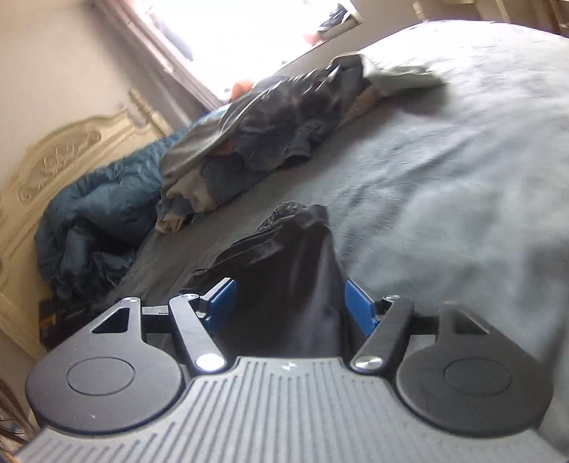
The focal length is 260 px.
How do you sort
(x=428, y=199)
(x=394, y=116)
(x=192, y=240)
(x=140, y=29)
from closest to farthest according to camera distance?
(x=428, y=199) < (x=394, y=116) < (x=192, y=240) < (x=140, y=29)

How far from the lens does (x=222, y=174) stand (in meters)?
0.620

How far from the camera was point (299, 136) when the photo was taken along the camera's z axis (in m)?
0.531

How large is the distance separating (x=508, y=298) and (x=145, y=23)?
290.8 cm

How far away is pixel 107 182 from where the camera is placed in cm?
111.2

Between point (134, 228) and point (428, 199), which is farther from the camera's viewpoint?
point (134, 228)

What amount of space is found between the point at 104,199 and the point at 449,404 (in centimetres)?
115.9

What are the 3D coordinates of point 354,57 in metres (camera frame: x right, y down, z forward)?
(0.151, -0.376, 0.484)

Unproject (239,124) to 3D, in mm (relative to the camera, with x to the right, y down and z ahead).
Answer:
(-104, -245, 580)

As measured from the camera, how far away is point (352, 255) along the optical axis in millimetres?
256

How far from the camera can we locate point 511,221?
15.8 centimetres

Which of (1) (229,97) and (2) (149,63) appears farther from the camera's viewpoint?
(1) (229,97)

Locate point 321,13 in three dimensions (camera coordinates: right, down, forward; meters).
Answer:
(0.366, -2.158, 2.022)

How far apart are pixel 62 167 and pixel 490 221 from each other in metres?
1.775

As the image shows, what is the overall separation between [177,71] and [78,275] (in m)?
2.092

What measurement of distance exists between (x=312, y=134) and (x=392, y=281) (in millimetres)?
397

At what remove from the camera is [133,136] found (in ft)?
5.426

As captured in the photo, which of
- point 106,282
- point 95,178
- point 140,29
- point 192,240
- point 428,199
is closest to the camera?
point 428,199

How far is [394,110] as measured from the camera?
426mm

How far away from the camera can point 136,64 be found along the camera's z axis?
1.908 meters

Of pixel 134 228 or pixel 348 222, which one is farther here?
pixel 134 228

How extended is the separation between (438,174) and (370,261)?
0.123 m

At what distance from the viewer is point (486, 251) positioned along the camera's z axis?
0.161 m
